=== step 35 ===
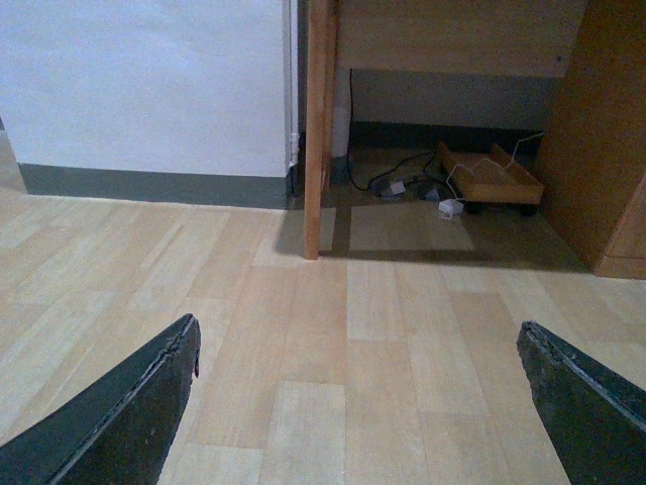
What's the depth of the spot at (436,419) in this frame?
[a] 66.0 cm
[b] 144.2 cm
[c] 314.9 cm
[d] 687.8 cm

[a]

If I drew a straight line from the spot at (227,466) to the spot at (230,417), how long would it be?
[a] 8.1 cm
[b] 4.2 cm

[a]

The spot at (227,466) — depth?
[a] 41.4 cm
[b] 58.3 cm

[b]

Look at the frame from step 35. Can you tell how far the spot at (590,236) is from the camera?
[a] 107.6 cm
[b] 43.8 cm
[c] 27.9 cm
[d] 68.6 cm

[a]

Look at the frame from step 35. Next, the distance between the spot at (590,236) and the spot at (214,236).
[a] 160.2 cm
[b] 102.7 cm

[b]

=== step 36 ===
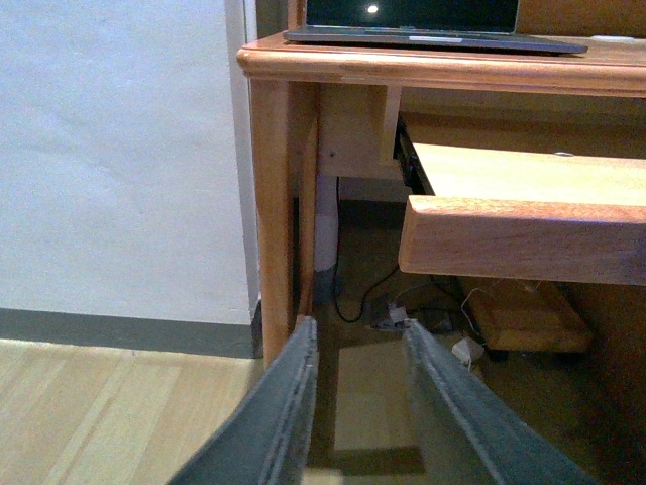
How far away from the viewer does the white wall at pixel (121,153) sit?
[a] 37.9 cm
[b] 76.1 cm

[b]

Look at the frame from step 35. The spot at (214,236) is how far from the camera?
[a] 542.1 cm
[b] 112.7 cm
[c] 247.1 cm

[b]

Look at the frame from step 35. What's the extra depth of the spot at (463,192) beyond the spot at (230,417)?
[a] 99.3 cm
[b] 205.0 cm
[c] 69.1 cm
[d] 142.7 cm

[c]

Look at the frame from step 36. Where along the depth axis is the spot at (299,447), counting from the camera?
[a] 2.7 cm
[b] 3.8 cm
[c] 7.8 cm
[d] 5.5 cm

[c]

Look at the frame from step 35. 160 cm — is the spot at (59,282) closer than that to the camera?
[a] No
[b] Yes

[b]

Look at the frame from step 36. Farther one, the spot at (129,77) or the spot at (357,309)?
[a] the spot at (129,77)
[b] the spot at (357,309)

[b]

